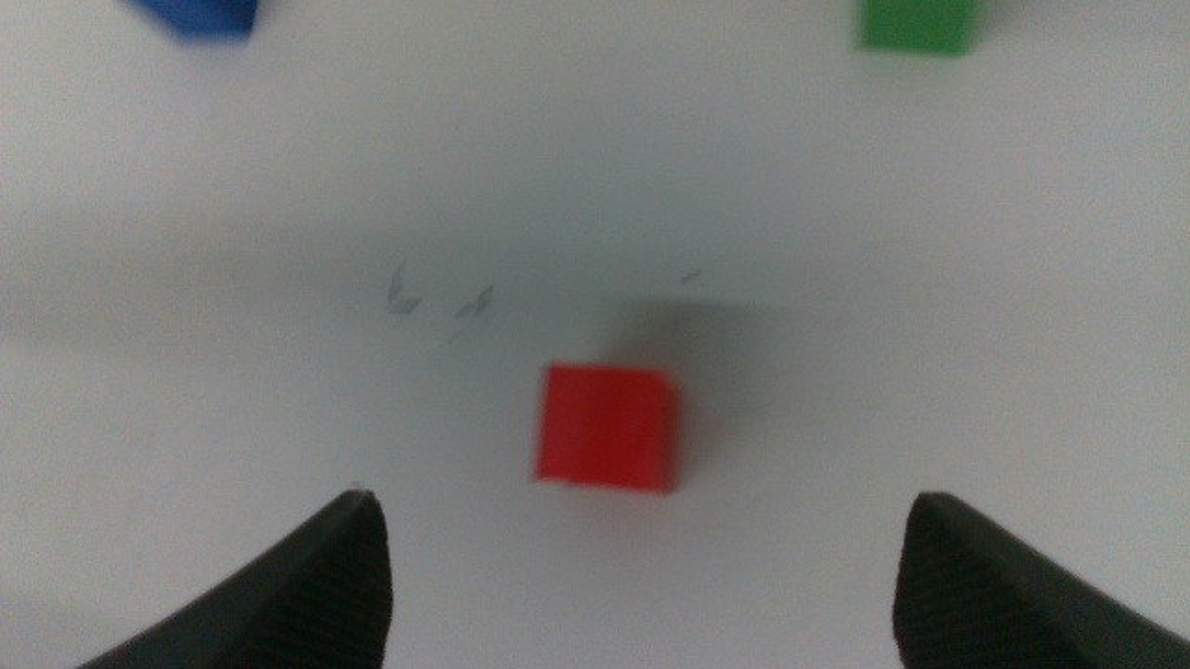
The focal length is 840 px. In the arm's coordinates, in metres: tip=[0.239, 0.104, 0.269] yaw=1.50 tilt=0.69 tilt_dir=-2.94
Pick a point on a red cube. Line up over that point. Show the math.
Red cube: pixel (605, 428)
Where the gripper would land: (743, 595)
Offset right in the picture ≈ -0.047 m
Offset up in the picture ≈ 0.062 m
Picture right, in the arm's axes = (cos(yaw), sin(yaw)) = (cos(1.50), sin(1.50)) = (0.071, 0.997)
Picture up, in the arm's axes = (-sin(yaw), cos(yaw)) = (-0.997, 0.071)
Move = offset right * picture right + offset up * picture up = -0.047 * (0.071, 0.997) + 0.062 * (-0.997, 0.071) = (-0.065, -0.042) m
New position = tip + move = (0.239, 0.104) + (-0.065, -0.042) = (0.174, 0.062) m
Distance to move = sqrt((-0.065)^2 + (-0.042)^2) = 0.077 m
Lined up before moving (within 0.02 m)? 0.077 >= 0.02, so no
